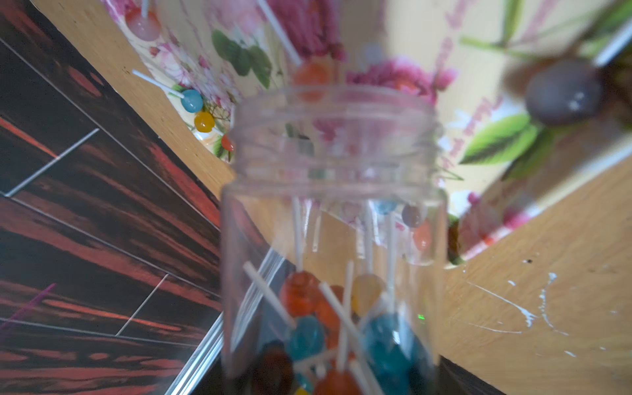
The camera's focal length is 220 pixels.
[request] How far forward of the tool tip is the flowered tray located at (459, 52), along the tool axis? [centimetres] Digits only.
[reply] 0.8
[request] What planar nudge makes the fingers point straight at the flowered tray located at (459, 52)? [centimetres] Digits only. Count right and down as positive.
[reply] 3.6, -9.4
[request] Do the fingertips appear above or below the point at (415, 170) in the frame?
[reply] below
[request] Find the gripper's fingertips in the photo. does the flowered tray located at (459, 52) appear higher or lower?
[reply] higher
